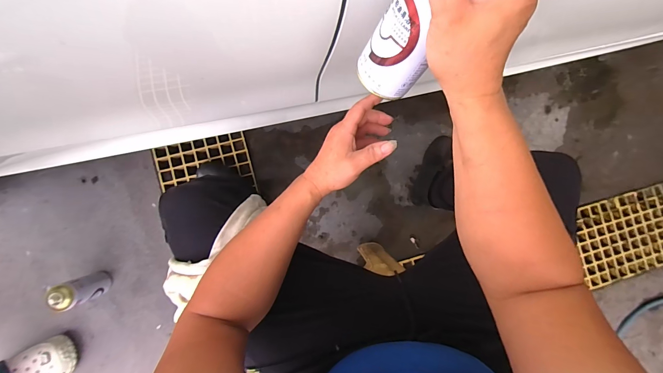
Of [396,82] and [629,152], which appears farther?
[629,152]

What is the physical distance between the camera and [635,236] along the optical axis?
1.111 metres

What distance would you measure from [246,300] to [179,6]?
55.0 centimetres

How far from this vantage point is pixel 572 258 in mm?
295

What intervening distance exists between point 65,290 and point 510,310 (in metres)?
0.850

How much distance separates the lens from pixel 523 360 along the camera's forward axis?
27.8cm

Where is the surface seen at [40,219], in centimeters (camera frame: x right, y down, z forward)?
(-73.3, 8.4, 79.1)

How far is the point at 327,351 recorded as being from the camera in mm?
449

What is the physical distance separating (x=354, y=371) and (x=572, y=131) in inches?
46.50

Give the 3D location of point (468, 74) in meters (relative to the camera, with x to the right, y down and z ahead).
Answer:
(0.109, -0.089, 0.250)

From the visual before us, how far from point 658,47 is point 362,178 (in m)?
1.266

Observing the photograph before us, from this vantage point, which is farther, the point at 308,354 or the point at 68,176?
the point at 68,176

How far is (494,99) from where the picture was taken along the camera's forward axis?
264 mm

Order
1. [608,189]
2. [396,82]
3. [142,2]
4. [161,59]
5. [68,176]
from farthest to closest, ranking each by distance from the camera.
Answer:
1. [608,189]
2. [68,176]
3. [161,59]
4. [142,2]
5. [396,82]

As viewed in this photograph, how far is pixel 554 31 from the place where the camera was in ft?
3.488

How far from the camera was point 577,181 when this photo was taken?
0.533m

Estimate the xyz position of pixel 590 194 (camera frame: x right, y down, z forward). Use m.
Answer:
(0.904, 0.026, 1.093)

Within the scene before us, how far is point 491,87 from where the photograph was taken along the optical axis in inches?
10.16

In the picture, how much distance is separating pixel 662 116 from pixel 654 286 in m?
0.636

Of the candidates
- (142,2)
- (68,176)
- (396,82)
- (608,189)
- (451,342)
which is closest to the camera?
(396,82)

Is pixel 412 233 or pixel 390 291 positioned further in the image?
pixel 412 233

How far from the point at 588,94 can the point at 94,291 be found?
5.358ft

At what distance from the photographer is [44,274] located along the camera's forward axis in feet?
2.588
